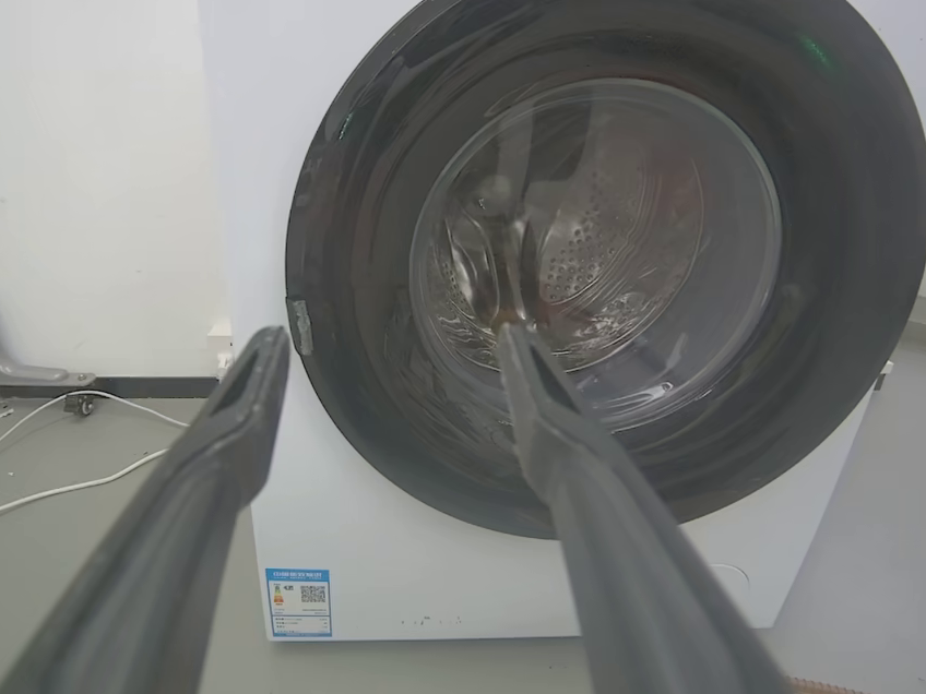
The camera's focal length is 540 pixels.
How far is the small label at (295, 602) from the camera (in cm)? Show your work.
Real size ≈ 6.9 cm
Edges: (270, 603), (330, 601)
Size in pixels = √((330 − 270)² + (603 − 601)²) = 60 px
Distance = focal length × real size / size in pixels = 540 × 6.9 / 60 = 62.1 cm
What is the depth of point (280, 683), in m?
0.622
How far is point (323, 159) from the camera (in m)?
0.390
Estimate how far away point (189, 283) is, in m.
1.116
